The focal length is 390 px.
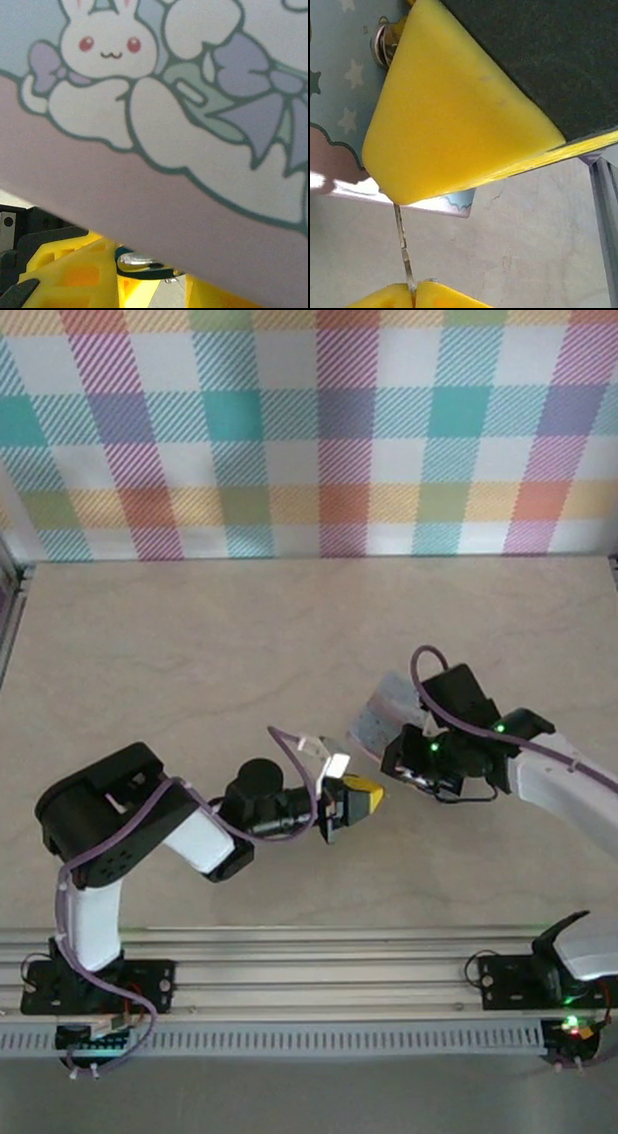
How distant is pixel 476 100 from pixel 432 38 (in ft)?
0.042

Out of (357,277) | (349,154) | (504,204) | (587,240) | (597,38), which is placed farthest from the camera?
(587,240)

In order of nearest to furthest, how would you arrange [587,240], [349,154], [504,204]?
[349,154], [504,204], [587,240]

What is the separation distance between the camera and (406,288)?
0.284ft

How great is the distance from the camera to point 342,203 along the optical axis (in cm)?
22.5

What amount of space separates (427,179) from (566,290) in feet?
0.836

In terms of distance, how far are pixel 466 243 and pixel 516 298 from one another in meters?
0.047

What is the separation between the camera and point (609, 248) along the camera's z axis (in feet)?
1.306

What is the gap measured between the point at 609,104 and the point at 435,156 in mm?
30

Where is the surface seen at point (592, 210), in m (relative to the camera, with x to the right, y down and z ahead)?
(0.140, 0.063, 0.444)

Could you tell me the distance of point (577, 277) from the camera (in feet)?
1.047

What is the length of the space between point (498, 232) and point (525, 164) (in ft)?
0.765

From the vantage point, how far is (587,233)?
39.3cm

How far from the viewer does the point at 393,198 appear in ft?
0.265

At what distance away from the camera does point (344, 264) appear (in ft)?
0.636

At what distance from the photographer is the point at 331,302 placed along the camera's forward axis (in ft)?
0.569

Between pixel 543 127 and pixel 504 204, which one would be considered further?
pixel 504 204

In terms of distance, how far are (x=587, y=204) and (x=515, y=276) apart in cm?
20.5

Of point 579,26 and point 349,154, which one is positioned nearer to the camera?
point 579,26

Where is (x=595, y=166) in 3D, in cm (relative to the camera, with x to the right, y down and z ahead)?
(20.1, 2.0, 62.6)

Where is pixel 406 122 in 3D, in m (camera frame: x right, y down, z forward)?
(-0.011, -0.006, 0.073)

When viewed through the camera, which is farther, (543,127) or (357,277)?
(357,277)

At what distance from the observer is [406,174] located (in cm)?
7.7
